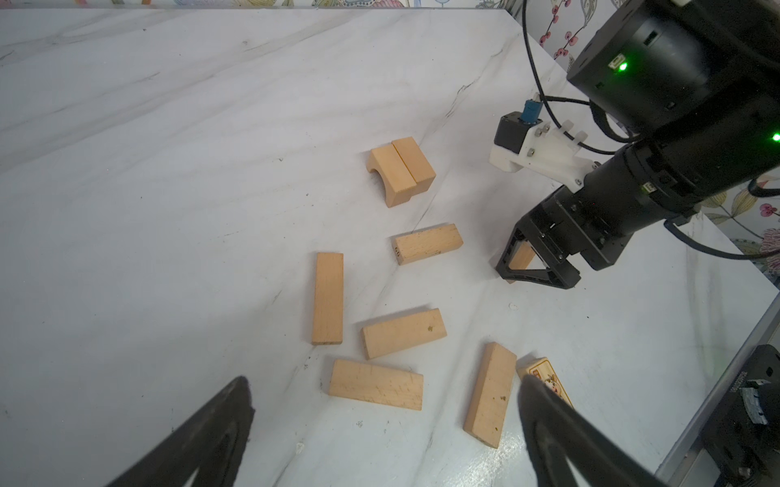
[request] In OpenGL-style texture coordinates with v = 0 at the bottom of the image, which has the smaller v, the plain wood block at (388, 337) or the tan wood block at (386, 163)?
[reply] the plain wood block
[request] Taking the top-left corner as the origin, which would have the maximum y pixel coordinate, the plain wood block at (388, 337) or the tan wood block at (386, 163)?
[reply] the plain wood block
